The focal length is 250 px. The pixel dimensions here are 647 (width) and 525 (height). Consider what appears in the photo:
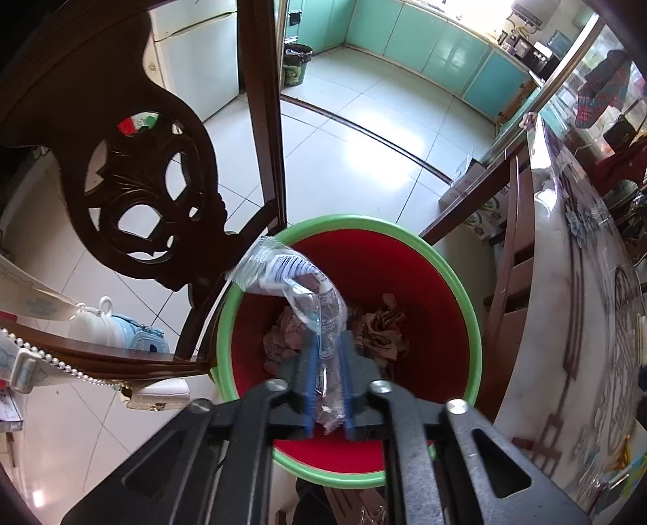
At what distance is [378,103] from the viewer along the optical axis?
1.37 m

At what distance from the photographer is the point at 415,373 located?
28.7 cm

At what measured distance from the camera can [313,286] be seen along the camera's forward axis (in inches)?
4.66

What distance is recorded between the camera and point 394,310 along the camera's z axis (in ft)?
1.02

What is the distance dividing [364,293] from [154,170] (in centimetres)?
27.4

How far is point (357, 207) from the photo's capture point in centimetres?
104.8

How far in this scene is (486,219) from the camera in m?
1.03

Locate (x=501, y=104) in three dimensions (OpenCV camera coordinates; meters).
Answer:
(1.594, -1.509, 1.415)

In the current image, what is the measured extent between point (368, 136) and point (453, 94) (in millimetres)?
1435

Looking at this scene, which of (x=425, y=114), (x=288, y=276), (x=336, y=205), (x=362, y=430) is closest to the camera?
(x=362, y=430)

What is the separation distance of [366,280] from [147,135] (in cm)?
27.5

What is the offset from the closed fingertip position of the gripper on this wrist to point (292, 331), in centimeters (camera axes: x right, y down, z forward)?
(-4.2, 4.5, 20.1)

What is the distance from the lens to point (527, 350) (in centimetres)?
15.9

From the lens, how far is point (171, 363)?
28.4 cm

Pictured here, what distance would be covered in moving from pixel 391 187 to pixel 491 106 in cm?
168.2

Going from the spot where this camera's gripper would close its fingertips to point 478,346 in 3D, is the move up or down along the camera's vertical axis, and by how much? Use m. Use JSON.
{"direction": "down", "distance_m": 0.038}

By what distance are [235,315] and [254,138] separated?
255mm

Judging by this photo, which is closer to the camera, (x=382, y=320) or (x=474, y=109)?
(x=382, y=320)

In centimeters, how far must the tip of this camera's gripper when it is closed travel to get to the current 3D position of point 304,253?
11.6

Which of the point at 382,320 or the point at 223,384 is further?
the point at 382,320

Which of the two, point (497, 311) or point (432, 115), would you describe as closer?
point (497, 311)

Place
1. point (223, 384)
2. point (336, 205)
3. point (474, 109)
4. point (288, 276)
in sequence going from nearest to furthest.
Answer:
point (288, 276)
point (223, 384)
point (336, 205)
point (474, 109)

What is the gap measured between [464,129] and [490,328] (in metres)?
1.92

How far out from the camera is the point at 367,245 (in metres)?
0.25

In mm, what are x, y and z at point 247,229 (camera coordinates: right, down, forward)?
(-127, -72, 397)

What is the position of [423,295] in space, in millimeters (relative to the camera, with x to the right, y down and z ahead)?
(112, 26, 264)

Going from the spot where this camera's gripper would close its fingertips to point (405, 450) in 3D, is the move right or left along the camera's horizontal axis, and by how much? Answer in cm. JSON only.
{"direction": "right", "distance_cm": 2.1}
